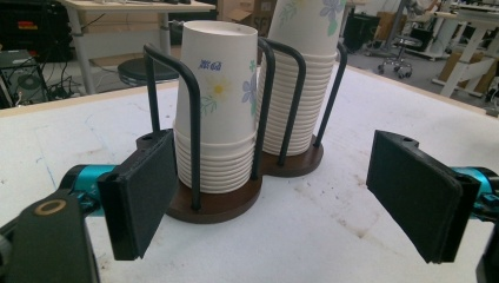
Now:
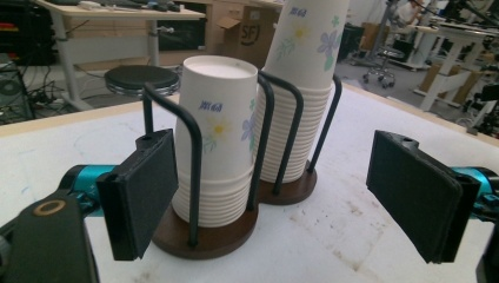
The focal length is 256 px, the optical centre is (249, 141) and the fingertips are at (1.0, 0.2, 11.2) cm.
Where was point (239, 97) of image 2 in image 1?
[239, 56]
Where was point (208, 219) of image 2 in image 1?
[211, 185]
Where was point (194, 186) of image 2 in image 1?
[195, 149]
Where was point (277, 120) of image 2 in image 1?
[278, 89]
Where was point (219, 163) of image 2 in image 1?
[220, 125]
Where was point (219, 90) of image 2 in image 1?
[218, 49]
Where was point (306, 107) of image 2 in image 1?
[309, 75]
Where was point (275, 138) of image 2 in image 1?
[278, 108]
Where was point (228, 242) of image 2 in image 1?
[231, 207]
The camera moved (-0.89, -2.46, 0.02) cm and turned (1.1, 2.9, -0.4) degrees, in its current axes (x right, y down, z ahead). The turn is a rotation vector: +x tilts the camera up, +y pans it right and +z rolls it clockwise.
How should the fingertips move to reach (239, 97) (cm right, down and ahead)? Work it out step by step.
Same point in image 1: (239, 56)
Lens distortion: small
With the camera's turn undone = (239, 56) rotated by (-1.1, -2.9, 0.4) degrees = (227, 61)
Parallax in y = 61 − 97 = -36 px
Pixels from centre = 61 − 141 = -80 px
Depth = (focal length × move down − pixels from centre × move ahead) ÷ parallax = (256 × (-2.46) − (-80) × 0.02) ÷ (-36) = (-629.76 − (-1.6)) ÷ (-36) = -628.16 ÷ (-36) = 17.4 cm
Right of the camera = (x − centre x) × depth ÷ focal length = (239 − 249) × 17.4 ÷ 256 = -0.7 cm
Down from the camera = (y − centre y) × depth ÷ focal length = (97 − 141) × 17.4 ÷ 256 = -3.0 cm
From the fingertips = (right, down, depth) − fingertips = (-0.7, -3.0, 17.4) − (1.0, 0.2, 11.2) = (-1.7, -3.2, 6.2) cm
If I closed now, would that point be between the fingertips? no
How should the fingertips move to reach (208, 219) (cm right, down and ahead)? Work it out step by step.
Same point in image 1: (211, 185)
Lens distortion: small
With the camera's turn undone = (211, 185) rotated by (-1.1, -2.9, 0.4) degrees = (197, 190)
Parallax in y = 190 − 219 = -29 px
Pixels from centre = 190 − 141 = 49 px
Depth = (focal length × move down − pixels from centre × move ahead) ÷ parallax = (256 × (-2.46) − 49 × 0.02) ÷ (-29) = (-629.76 − 0.98) ÷ (-29) = -630.74 ÷ (-29) = 21.7 cm
Right of the camera = (x − centre x) × depth ÷ focal length = (208 − 249) × 21.7 ÷ 256 = -3.5 cm
Down from the camera = (y − centre y) × depth ÷ focal length = (219 − 141) × 21.7 ÷ 256 = 6.6 cm
From the fingertips = (right, down, depth) − fingertips = (-3.5, 6.6, 21.7) − (1.0, 0.2, 11.2) = (-4.5, 6.4, 10.5) cm
If I closed now, would that point be between the fingertips? no
